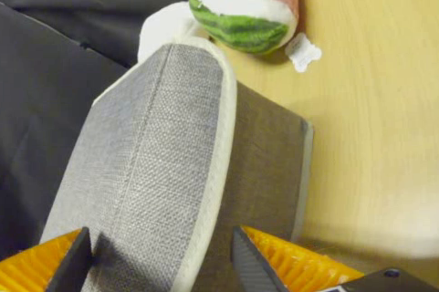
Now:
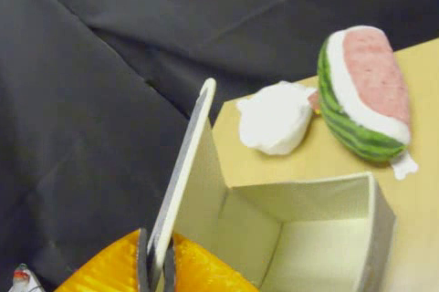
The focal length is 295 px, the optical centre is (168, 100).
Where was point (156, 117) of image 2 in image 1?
[99, 75]
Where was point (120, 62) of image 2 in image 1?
[52, 33]
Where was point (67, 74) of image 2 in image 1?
[7, 56]
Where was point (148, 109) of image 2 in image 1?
[89, 69]
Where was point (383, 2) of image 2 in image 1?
out of view
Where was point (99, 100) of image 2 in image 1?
[40, 73]
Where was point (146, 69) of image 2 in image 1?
[78, 34]
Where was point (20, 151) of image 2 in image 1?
out of view
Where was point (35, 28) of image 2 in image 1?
out of view
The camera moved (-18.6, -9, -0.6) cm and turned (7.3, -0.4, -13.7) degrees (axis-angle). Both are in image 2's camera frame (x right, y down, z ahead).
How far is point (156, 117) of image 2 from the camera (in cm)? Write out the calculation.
Same point in image 1: (99, 75)
Lens distortion: small
Without the rotation = (99, 75) rotated by (-7.3, 0.4, 13.7) degrees = (105, 97)
Shift in x = 105 - 156 = -51 px
Pixels from centre = 105 - 168 = -63 px
Depth = (focal length * move right - pixels from centre * move ahead) / shift = (295 * (-18.6) - (-63) * (-0.6)) / (-51) = (-5487 - 37.8) / (-51) = -5524.8 / (-51) = 108.3 cm
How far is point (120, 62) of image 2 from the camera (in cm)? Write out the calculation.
Same point in image 1: (52, 33)
Lens distortion: too large to triangulate
Depth ~ 104.6 cm
